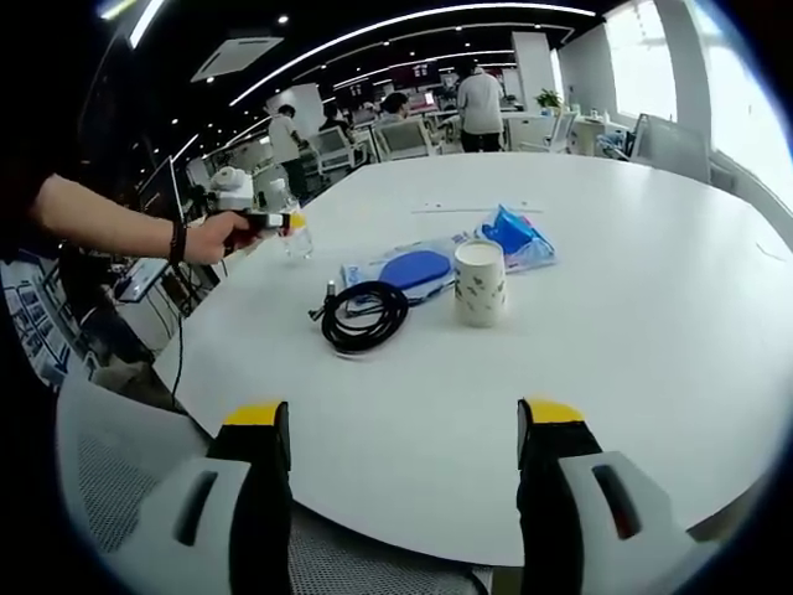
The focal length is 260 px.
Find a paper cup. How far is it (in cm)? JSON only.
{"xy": [480, 273], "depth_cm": 25.7}
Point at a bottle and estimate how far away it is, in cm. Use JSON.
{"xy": [299, 244], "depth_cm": 48.9}
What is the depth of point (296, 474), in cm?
19.3
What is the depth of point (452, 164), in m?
0.857
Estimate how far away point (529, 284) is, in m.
0.320
